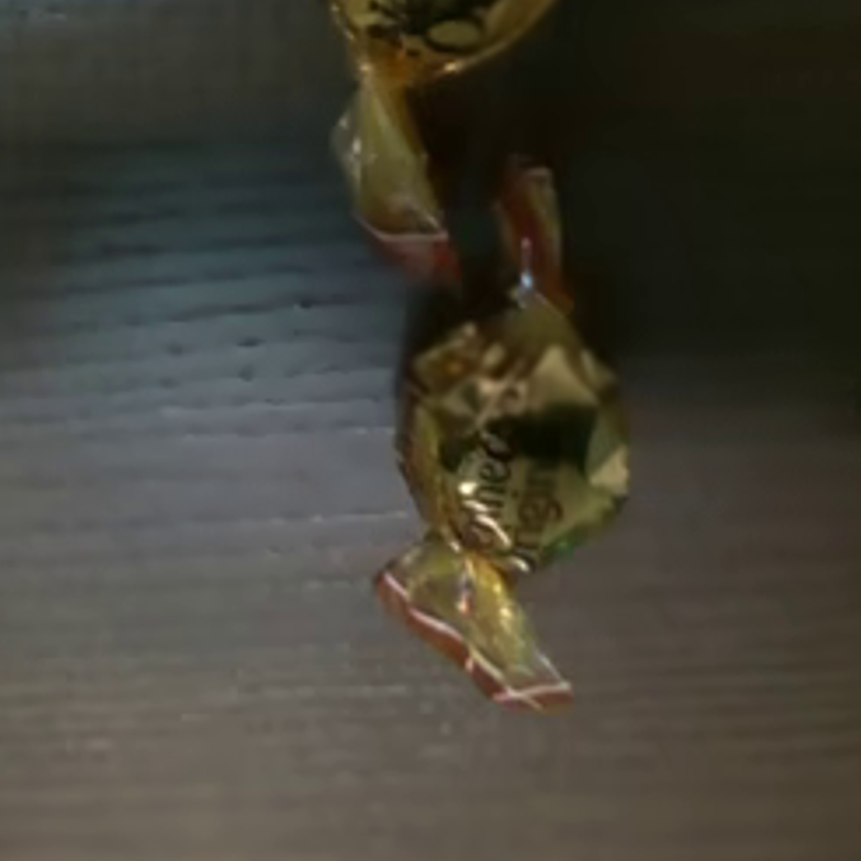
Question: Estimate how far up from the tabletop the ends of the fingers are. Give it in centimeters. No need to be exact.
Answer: approximately 3 centimetres

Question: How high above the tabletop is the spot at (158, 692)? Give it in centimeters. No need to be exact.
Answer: approximately 0 centimetres

